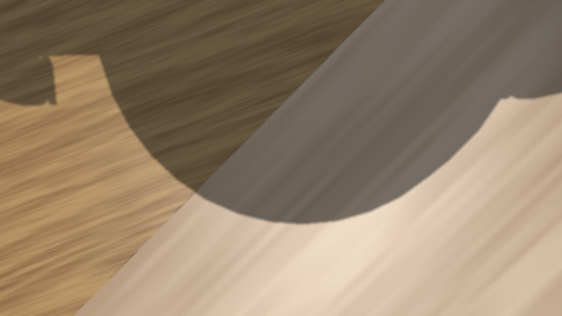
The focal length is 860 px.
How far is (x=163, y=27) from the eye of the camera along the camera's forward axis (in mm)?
197

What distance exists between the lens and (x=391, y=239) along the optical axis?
20.0cm

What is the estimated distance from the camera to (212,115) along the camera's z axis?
19.9 centimetres

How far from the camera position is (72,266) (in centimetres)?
20.7

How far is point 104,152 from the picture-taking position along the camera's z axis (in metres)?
0.202

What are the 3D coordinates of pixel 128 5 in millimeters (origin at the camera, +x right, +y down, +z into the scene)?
(-34, -34, 196)

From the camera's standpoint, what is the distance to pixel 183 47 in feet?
0.646

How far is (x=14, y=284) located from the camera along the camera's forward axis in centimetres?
20.9

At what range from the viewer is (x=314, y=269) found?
202 millimetres

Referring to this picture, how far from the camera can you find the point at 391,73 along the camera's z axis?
19.4cm
